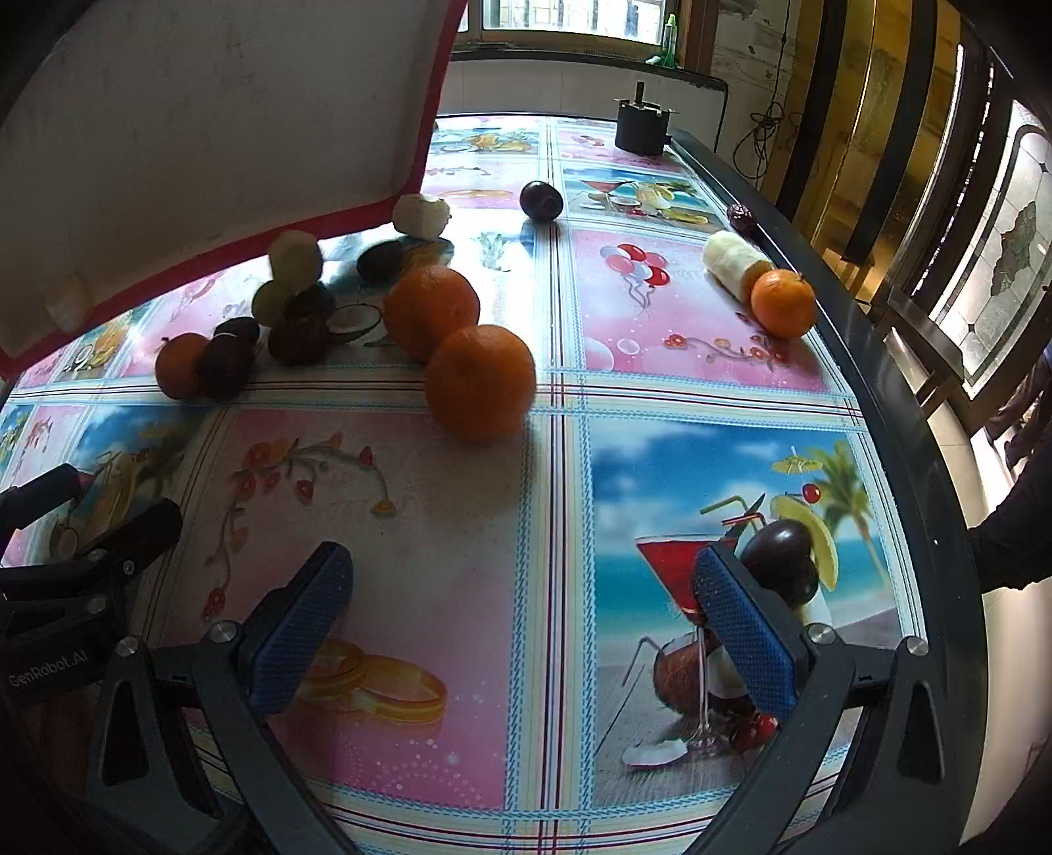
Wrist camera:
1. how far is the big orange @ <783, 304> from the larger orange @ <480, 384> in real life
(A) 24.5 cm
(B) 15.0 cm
B
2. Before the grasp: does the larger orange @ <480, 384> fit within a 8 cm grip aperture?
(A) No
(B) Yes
B
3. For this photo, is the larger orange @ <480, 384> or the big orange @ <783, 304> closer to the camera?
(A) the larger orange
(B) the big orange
A
